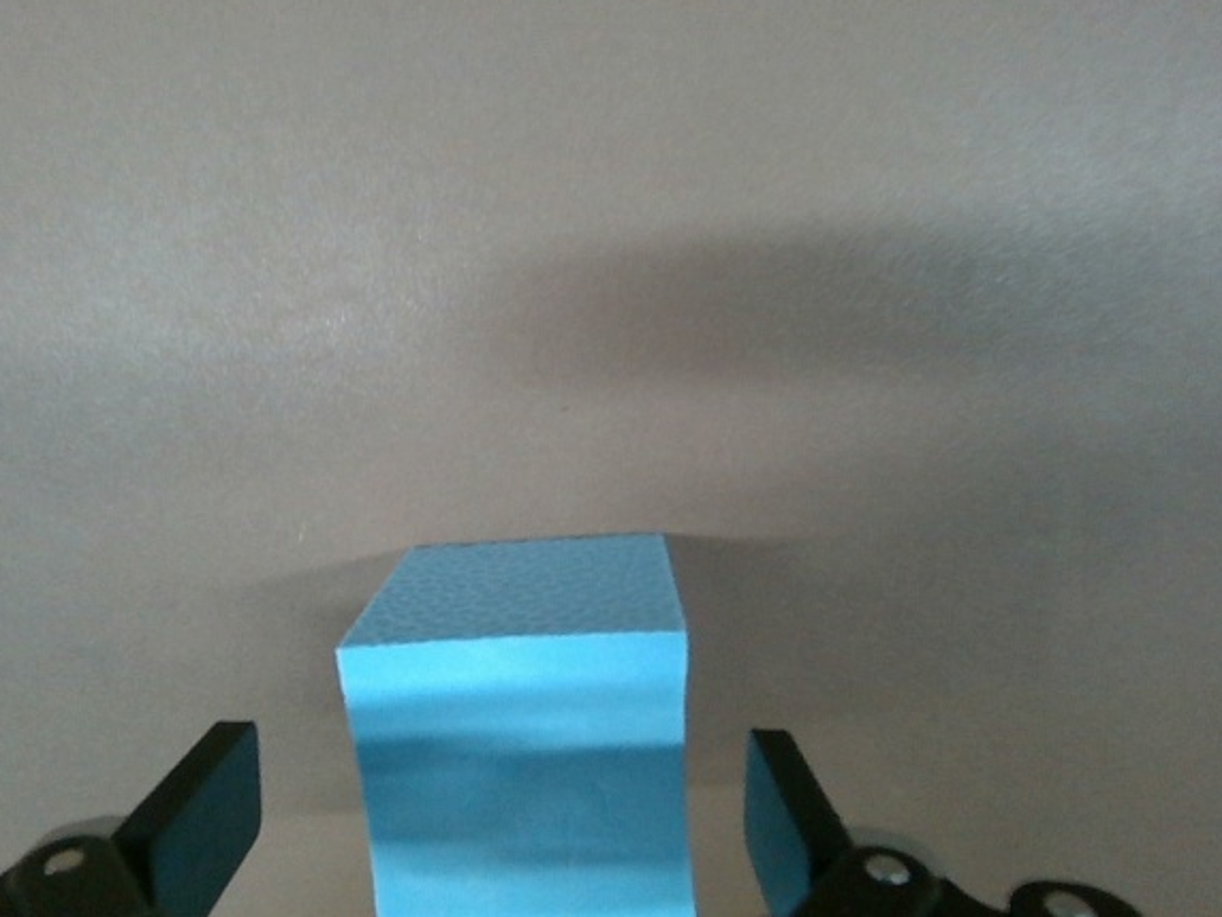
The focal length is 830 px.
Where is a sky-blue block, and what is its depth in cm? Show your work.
Location: (513, 670)
Opposite edges: (358, 752), (683, 740)
Size in pixels = sqrt((683 - 358)**2 + (752 - 740)**2) = 325 px
Real size ~ 5.3 cm
Distance = focal length * real size / size in pixels = 830 * 5.3 / 325 = 13.5 cm
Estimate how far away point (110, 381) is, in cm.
18.9
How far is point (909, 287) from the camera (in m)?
0.178
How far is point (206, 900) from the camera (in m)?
0.128
